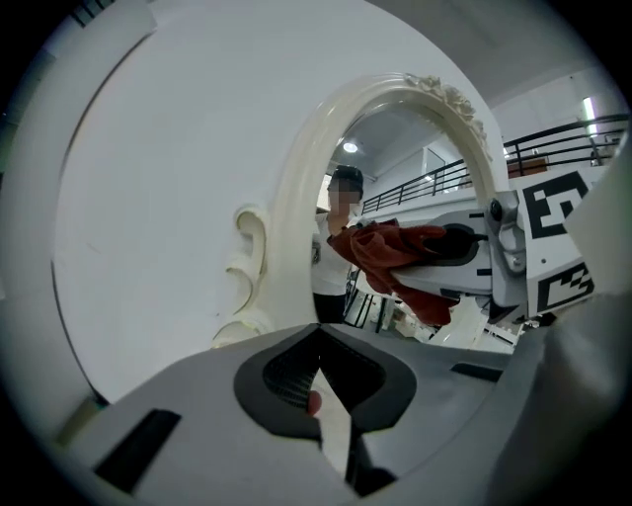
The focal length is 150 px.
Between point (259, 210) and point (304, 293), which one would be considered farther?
point (304, 293)

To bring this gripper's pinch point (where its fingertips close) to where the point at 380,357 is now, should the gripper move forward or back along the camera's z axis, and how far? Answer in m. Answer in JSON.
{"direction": "back", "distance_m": 0.049}

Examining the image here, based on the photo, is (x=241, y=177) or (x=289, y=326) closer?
(x=241, y=177)

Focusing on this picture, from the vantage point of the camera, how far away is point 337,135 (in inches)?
5.86

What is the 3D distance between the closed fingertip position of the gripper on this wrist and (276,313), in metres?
0.082

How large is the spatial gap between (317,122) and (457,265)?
0.690 ft

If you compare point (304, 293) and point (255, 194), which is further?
point (304, 293)

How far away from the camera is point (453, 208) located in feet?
7.121

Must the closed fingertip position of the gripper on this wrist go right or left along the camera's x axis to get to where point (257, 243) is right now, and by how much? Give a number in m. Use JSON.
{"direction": "left", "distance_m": 0.074}

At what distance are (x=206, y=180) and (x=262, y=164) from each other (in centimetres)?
6.9

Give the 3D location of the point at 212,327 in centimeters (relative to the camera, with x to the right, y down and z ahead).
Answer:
(-13.6, 10.0, 15.7)

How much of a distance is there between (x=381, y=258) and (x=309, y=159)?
0.425 ft

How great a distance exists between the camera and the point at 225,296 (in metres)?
0.156

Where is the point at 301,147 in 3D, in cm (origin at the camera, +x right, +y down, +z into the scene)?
(-1.9, -11.4, 14.6)

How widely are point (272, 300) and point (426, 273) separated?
16.2cm

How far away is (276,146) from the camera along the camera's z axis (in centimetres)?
14.5

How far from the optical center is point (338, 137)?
0.492 feet

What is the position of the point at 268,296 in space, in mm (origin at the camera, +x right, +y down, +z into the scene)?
(-57, 53, 161)

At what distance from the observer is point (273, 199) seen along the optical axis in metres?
0.149

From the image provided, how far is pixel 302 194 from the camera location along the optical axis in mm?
150

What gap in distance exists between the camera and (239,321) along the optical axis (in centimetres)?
16.0

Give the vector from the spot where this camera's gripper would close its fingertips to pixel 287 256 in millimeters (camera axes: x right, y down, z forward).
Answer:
(-41, -47, 47)

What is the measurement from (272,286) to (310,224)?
3.14 inches

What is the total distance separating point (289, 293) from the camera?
0.163 metres

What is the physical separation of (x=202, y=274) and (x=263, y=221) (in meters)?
0.098
